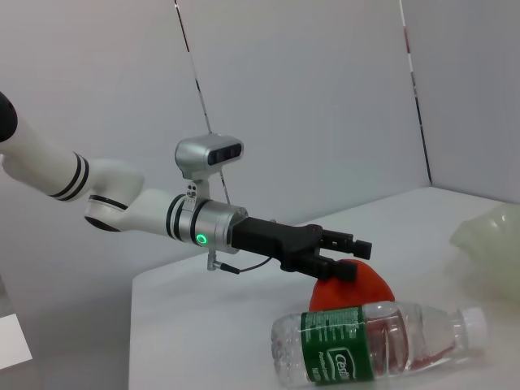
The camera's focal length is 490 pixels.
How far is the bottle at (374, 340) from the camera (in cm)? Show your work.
Actual size ≈ 18.2 cm
Endpoints: (273, 355), (485, 325)
Apparent size = sqrt((485 - 273)^2 + (355 - 325)^2) = 214 px
Depth = focal length * actual size / apparent size = 490 * 18.2 / 214 = 41.7 cm
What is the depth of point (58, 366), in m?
0.878
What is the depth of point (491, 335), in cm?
44.2
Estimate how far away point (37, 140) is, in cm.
51.8
